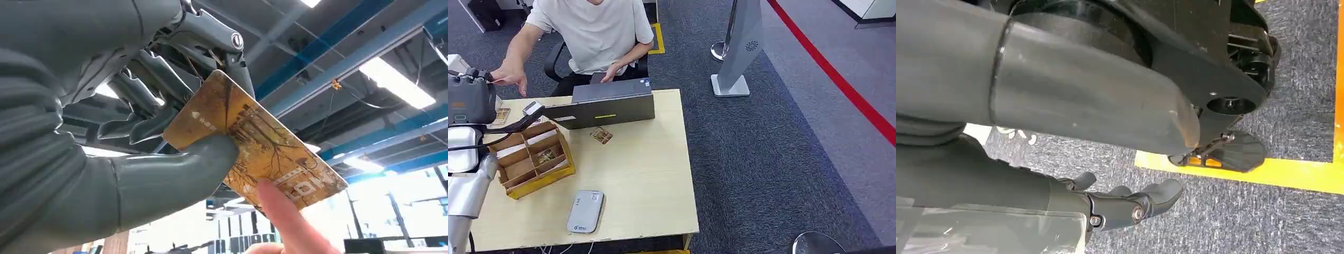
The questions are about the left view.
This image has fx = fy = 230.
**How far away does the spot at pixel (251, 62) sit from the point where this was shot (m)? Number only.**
2.47

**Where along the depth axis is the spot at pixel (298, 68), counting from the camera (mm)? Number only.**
2295

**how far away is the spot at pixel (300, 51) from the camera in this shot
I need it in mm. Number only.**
2290

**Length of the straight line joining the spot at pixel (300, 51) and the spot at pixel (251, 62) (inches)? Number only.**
20

